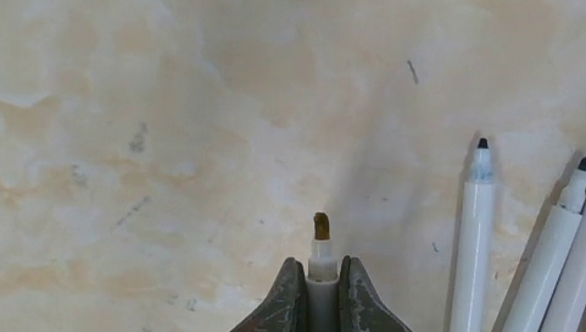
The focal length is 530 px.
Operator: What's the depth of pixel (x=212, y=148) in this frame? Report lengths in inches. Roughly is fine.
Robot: Pixel (x=212, y=148) appears at a camera distance of 7 inches.
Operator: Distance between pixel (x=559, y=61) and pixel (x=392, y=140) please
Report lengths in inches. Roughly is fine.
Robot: Between pixel (x=559, y=61) and pixel (x=392, y=140), the distance is 2 inches.
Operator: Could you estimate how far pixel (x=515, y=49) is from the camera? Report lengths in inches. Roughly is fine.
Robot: Pixel (x=515, y=49) is at a depth of 6 inches.
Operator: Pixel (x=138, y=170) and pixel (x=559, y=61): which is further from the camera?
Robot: For pixel (x=138, y=170) versus pixel (x=559, y=61), the deeper object is pixel (x=138, y=170).
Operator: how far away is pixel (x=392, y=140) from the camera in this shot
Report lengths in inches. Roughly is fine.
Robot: Pixel (x=392, y=140) appears at a camera distance of 6 inches.
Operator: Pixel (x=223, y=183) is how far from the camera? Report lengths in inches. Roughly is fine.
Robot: The estimated depth of pixel (x=223, y=183) from the camera is 7 inches.
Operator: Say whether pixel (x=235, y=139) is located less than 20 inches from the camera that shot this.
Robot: yep
